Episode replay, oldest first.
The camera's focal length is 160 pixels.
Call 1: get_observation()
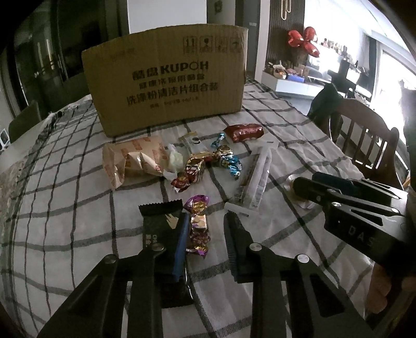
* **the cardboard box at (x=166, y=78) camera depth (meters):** 0.179
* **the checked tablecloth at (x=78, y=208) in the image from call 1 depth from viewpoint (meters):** 0.142
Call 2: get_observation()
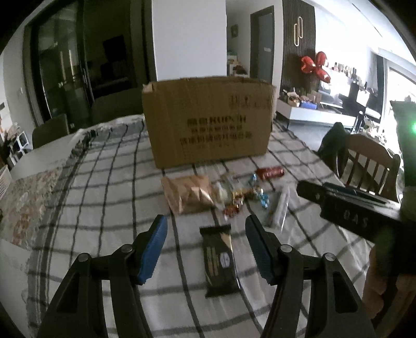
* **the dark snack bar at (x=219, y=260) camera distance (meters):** 0.166
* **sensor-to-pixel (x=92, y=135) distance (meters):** 0.462
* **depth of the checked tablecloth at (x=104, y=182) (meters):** 0.282
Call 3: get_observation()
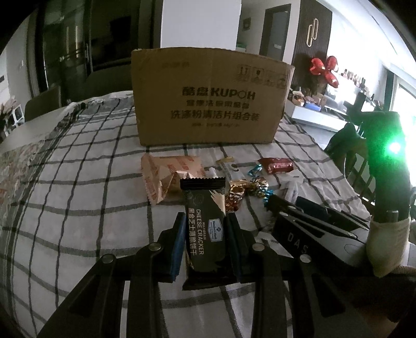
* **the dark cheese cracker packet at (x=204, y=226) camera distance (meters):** 0.114
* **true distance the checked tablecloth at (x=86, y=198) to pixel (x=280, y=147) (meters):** 0.328
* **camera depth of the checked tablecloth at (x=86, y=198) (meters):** 0.164
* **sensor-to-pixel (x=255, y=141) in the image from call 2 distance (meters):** 0.299
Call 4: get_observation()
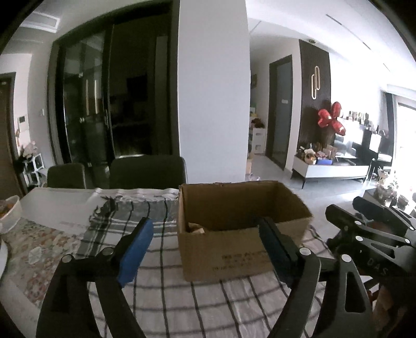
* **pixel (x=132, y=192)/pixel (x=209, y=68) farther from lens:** pixel (x=209, y=68)
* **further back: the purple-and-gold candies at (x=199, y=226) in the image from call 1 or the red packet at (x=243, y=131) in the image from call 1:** red packet
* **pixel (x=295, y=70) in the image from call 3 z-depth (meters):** 1.702
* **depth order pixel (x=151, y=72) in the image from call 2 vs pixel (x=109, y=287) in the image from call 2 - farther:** pixel (x=151, y=72) in the image from call 2
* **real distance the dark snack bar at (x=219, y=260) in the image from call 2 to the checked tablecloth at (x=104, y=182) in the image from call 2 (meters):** 0.268
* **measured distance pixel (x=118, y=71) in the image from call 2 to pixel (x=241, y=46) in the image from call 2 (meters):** 2.738
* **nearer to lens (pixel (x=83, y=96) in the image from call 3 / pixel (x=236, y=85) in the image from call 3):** pixel (x=236, y=85) in the image from call 3
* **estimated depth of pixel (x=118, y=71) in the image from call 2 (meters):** 2.191
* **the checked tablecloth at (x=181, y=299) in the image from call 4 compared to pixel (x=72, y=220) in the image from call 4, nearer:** checked tablecloth at (x=181, y=299) in the image from call 4
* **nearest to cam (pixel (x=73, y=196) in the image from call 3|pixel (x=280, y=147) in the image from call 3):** pixel (x=73, y=196) in the image from call 3
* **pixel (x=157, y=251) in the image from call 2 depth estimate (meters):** 0.089
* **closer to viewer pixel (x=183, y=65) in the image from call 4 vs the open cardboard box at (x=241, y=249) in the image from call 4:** open cardboard box at (x=241, y=249) in the image from call 4
